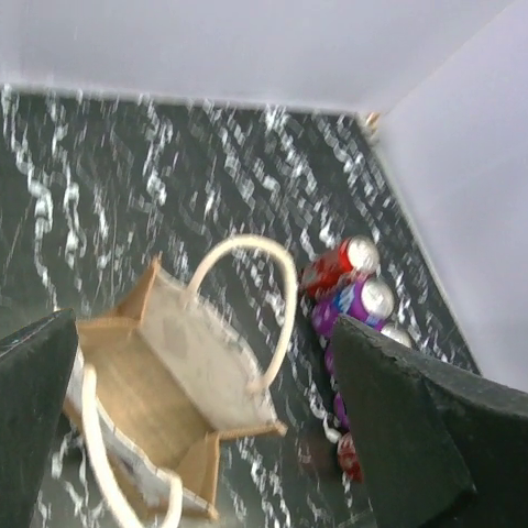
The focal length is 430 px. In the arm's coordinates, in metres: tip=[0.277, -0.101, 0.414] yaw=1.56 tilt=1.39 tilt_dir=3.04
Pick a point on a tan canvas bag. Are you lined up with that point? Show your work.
Tan canvas bag: pixel (168, 384)
Going straight down, the gripper lands at: (92, 407)
Offset right in the picture ≈ 0.129 m
Offset up in the picture ≈ 0.072 m
Picture right, in the arm's axes = (cos(yaw), sin(yaw)) = (cos(1.56), sin(1.56)) = (0.011, 1.000)
Picture up, in the arm's axes = (-sin(yaw), cos(yaw)) = (-1.000, 0.011)
Move = offset right × picture right + offset up × picture up = 0.129 × (0.011, 1.000) + 0.072 × (-1.000, 0.011) = (-0.071, 0.130) m
Goal = tip + move = (0.277, -0.101) + (-0.071, 0.130) = (0.206, 0.029) m
Length of the move = √((-0.071)² + 0.130²) = 0.148 m
Lined up (within 0.02 m)? 0.148 ≥ 0.02, so no
